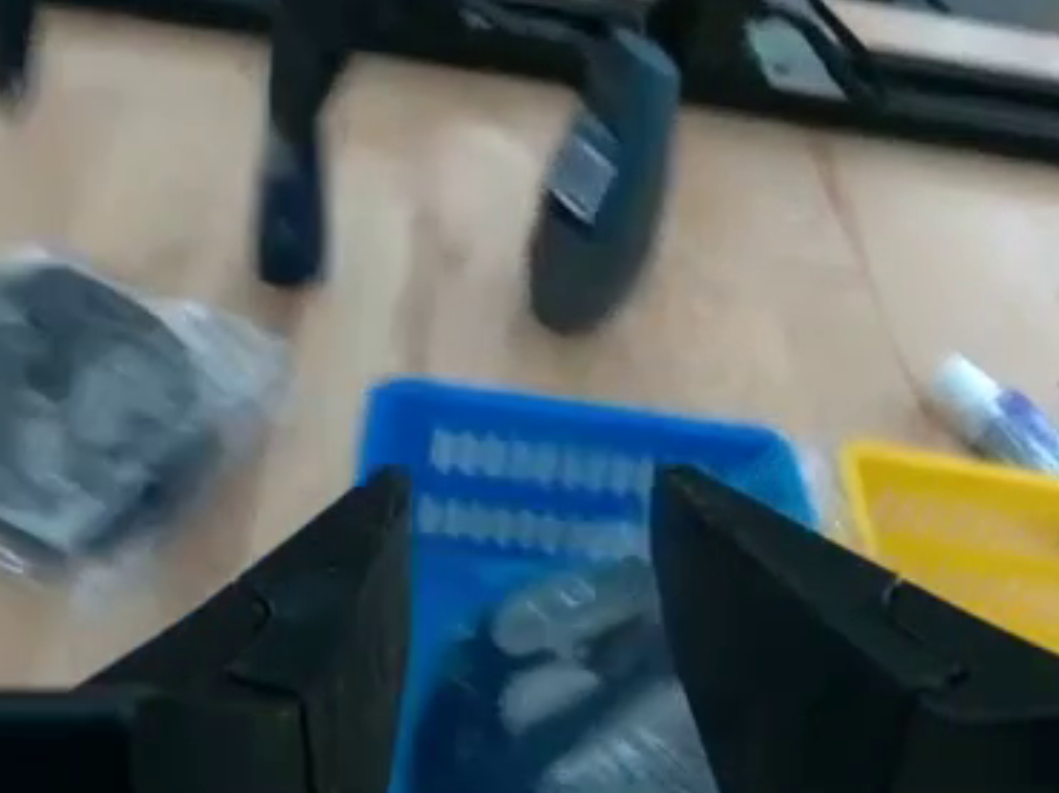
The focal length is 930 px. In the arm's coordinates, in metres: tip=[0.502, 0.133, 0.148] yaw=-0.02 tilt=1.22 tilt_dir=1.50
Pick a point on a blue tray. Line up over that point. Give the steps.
Blue tray: at (579, 459)
Going straight down, the gripper lands: below the image
Gap right in the image ~ 0.038 m
Gap up in the image ~ 0.095 m
Image right, in the arm's axes = (cos(yaw), sin(yaw)) = (cos(-0.02), sin(-0.02)) = (1.000, -0.020)
Image up, in the arm's axes = (-sin(yaw), cos(yaw)) = (0.020, 1.000)
Move = gap right * image right + gap up * image up = 0.038 * (1.000, -0.020) + 0.095 * (0.020, 1.000) = (0.040, 0.094) m
New position = tip + move = (0.502, 0.133) + (0.040, 0.094) = (0.542, 0.227) m
Distance to move = sqrt(0.040**2 + 0.094**2) = 0.102 m
Lined up to begin with (within 0.02 m)? 0.102 >= 0.02, so no
